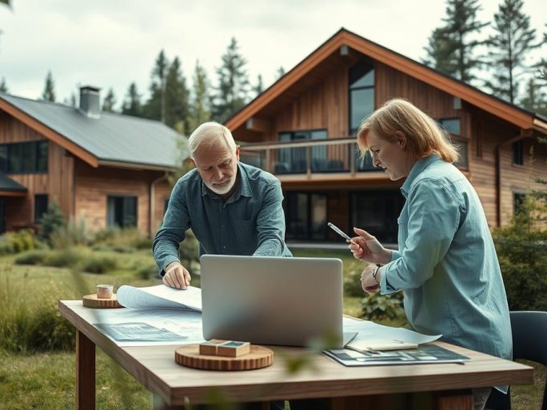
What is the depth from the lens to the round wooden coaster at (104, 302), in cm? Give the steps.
Edges: (81, 301), (118, 301)
True span across the line of sight ≈ 15.7 cm
Apparent span = 118 - 81 = 37 px
Focal length ≈ 690 px
Depth = focal length · true span / apparent span = 690 · 15.7 / 37 = 292.8 cm
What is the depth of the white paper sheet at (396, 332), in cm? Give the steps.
Edges: (343, 319), (439, 338)
True span across the line of sight ≈ 31.0 cm
Apparent span = √((439 - 343)² + (338 - 319)²) = 98 px
Depth = focal length · true span / apparent span = 690 · 31.0 / 98 = 218.3 cm
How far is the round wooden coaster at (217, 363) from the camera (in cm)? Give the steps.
Edges: (174, 358), (273, 358)
True span across the line of sight ≈ 25.5 cm
Apparent span = 273 - 174 = 99 px
Depth = focal length · true span / apparent span = 690 · 25.5 / 99 = 177.7 cm
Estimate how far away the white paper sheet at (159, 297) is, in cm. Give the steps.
Edges: (116, 296), (201, 299)
True span across the line of sight ≈ 35.1 cm
Apparent span = √((201 - 116)² + (299 - 296)²) = 85 px
Depth = focal length · true span / apparent span = 690 · 35.1 / 85 = 284.9 cm
